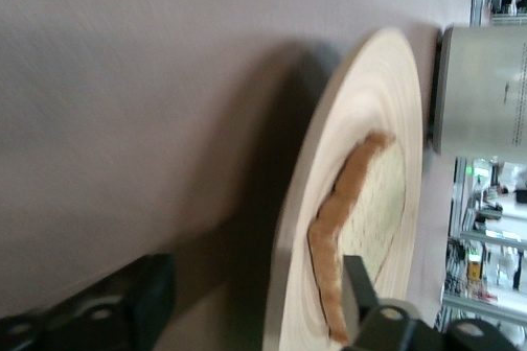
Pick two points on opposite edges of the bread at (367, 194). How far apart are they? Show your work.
Physical size ≈ 13.2 cm
Edge pixels: (321, 302), (394, 135)
Apparent size = √((394 − 321)² + (302 − 135)²) = 182 px
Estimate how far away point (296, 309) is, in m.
0.215
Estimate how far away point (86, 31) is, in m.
0.119
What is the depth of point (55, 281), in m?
0.117
